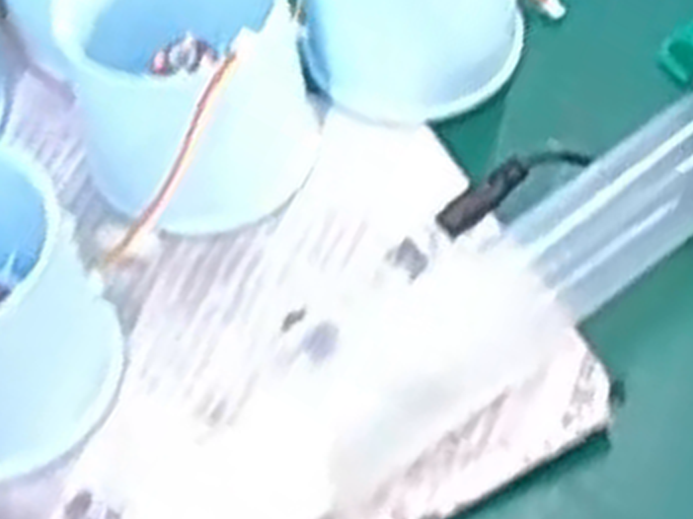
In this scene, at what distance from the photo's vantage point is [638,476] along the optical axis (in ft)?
1.035

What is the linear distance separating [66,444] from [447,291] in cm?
8.8

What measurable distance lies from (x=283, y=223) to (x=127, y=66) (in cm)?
5.1

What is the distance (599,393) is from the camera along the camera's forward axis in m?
0.321

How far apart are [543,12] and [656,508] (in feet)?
0.460

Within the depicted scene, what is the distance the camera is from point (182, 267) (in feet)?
1.161

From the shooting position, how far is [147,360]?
342mm

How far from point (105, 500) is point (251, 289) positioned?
0.193ft

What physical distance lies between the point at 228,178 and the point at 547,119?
80mm

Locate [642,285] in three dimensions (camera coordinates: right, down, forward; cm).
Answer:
(6.6, 0.6, 34.1)

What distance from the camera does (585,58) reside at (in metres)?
0.385

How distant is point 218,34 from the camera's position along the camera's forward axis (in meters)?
0.355

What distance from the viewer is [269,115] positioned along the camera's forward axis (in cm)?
36.5

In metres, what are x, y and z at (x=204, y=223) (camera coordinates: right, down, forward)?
(-0.033, -0.008, 0.358)

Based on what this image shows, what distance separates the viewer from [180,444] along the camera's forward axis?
12.89 inches

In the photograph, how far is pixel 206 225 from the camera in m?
0.358

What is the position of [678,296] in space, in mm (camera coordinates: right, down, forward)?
(74, 8, 340)

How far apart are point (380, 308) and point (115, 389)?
0.065 meters
